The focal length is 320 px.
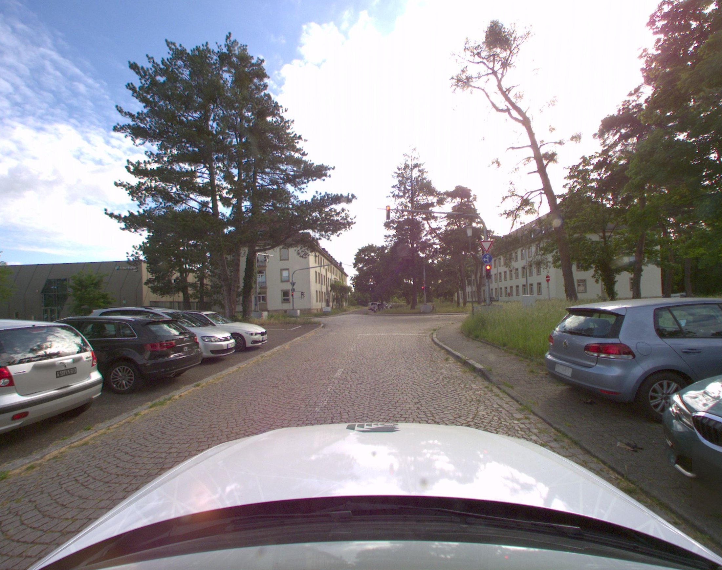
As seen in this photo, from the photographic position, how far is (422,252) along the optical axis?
42.7 metres

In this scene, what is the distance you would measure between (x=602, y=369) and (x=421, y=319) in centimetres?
2381

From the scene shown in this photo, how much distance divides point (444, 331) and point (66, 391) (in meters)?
13.6

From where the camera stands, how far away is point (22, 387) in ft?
12.2

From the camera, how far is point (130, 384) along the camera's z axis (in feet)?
19.7

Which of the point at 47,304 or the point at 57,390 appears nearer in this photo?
the point at 57,390

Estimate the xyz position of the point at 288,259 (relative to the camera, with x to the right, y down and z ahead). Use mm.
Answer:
(-11967, -4111, 53257)

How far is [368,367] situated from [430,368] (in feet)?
4.85

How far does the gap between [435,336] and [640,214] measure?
16063 mm

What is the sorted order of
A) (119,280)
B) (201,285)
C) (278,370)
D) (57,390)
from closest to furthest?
1. (57,390)
2. (278,370)
3. (201,285)
4. (119,280)

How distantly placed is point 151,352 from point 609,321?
7617 millimetres

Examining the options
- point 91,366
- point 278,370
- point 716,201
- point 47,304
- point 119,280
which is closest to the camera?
point 91,366

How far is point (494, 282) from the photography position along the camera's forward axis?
255 ft

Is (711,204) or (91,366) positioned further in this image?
(711,204)

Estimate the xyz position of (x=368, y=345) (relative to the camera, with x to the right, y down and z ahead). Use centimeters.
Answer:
(30, 220, 1168)

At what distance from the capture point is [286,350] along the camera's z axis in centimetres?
1166

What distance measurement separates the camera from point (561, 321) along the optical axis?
4.95m

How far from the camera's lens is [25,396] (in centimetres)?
369

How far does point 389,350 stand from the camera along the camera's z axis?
10221 millimetres

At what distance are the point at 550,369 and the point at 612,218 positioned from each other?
1149 inches

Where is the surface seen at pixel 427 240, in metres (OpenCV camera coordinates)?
(8.99, -5.86, 42.69)

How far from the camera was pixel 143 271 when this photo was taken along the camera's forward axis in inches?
2173

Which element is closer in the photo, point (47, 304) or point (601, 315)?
point (601, 315)
